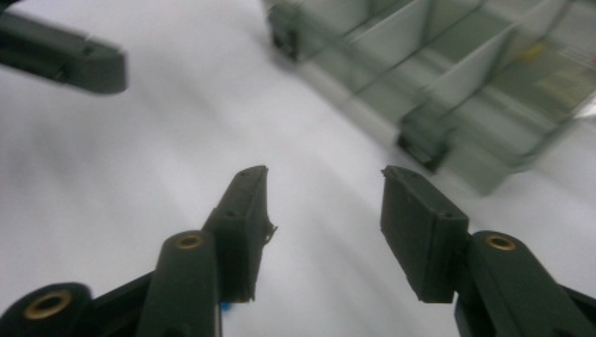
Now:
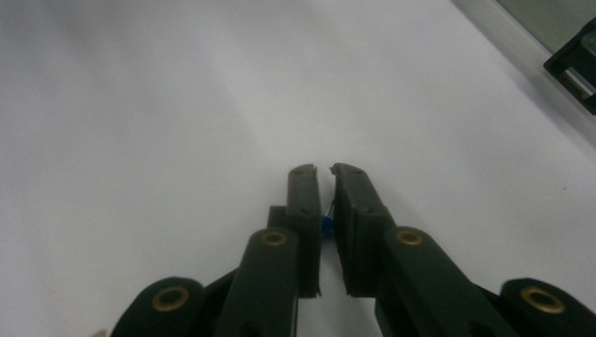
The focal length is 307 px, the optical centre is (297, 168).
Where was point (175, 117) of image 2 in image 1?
[136, 225]
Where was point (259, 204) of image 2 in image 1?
hidden
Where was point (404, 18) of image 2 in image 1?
[300, 123]
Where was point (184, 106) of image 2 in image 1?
[143, 215]
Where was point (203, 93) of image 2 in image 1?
[157, 203]
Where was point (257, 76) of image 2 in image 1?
[196, 184]
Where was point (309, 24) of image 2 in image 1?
[232, 138]
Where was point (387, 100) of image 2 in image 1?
[290, 187]
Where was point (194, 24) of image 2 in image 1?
[150, 152]
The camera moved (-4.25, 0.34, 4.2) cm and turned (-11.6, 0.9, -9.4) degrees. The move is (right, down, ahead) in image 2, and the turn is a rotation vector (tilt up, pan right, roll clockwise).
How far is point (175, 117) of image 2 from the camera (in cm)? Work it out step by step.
Match in image 1: (136, 225)
Lens distortion: small
With the camera's turn undone = (136, 225) rotated by (11.6, -0.9, 9.4) degrees = (129, 135)
Shift in x = 129 - 175 = -46 px
Pixels from centre = 129 - 297 = -168 px
Depth = (focal length * move right - pixels from centre * move ahead) / shift = (307 * (-4.25) - (-168) * 4.2) / (-46) = (-1304.75 - (-705.6)) / (-46) = -599.15 / (-46) = 13.0 cm
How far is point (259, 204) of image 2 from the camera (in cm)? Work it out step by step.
Match in image 1: hidden, so can't triangulate
Depth ~ 11.5 cm
